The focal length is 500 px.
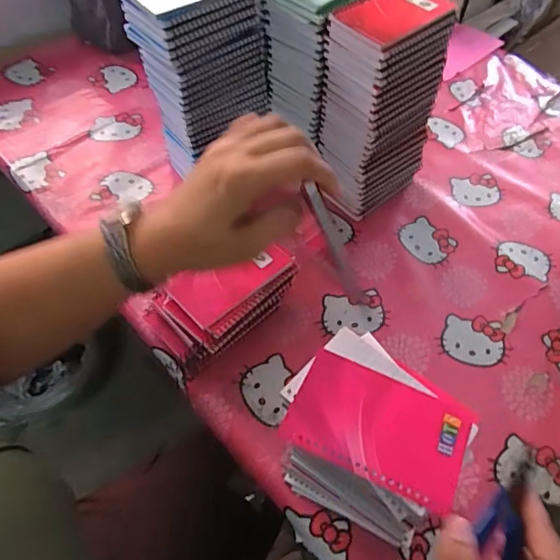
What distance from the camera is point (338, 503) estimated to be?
19.98 inches

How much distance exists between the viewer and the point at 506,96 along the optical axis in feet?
2.994

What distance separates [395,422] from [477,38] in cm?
96.3

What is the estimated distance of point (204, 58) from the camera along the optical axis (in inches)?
23.66

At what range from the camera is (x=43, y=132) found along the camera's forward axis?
2.756 ft

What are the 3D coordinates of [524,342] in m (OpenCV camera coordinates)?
(0.318, 0.081, 0.621)

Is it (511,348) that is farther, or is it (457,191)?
(457,191)

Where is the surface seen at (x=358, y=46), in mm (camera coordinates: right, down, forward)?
(88, -257, 530)

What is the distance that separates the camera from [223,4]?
0.569m

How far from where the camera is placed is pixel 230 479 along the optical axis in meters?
0.597

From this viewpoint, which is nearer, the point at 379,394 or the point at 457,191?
the point at 379,394

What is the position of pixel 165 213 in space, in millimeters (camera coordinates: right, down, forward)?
(-72, -43, 325)

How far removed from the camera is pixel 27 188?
0.769 meters

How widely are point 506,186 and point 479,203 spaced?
6.6 cm

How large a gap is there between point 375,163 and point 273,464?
0.397m

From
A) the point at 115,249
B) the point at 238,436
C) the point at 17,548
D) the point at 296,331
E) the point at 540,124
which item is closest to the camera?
the point at 17,548

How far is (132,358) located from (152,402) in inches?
4.67

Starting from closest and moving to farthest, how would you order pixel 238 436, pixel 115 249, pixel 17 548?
pixel 17 548, pixel 115 249, pixel 238 436

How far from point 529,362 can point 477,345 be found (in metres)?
0.066

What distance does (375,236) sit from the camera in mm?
721

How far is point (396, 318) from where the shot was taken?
0.643 meters

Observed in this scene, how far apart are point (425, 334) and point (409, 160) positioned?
0.259m
